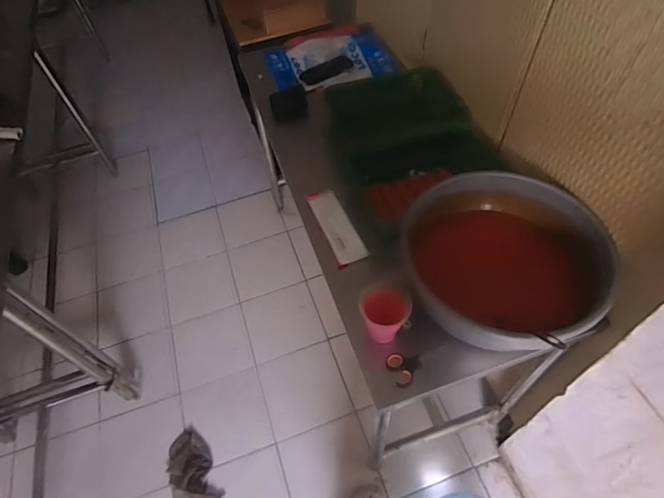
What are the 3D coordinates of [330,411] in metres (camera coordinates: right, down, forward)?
(-0.007, 0.595, 1.584)

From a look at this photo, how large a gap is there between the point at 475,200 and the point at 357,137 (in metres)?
0.562

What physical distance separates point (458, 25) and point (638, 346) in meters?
1.020

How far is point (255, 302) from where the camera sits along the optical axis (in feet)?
6.035

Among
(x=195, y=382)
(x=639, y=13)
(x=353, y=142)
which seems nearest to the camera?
(x=639, y=13)

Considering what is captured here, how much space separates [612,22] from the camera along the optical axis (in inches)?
26.66

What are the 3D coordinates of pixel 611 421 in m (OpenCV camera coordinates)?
(0.555, 0.344, 0.864)

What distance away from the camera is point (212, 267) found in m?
1.962

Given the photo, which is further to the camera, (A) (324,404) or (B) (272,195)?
(B) (272,195)

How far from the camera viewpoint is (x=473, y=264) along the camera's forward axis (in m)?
0.837

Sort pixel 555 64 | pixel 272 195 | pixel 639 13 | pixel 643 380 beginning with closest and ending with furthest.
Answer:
1. pixel 639 13
2. pixel 643 380
3. pixel 555 64
4. pixel 272 195

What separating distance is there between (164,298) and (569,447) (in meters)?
1.538

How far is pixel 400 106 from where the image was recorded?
1.321m

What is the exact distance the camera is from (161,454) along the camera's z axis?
1457 mm

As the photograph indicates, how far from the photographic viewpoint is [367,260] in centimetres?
97.9

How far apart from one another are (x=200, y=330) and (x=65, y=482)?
0.646 meters

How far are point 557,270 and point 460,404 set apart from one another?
0.871m

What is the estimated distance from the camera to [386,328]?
0.801m

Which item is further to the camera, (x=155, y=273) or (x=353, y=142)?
(x=155, y=273)

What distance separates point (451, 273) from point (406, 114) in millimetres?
673

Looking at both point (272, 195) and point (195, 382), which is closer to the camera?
point (195, 382)

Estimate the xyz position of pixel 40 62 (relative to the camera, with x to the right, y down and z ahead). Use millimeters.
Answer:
(-1457, -932, 2122)

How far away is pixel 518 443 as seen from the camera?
1313 millimetres
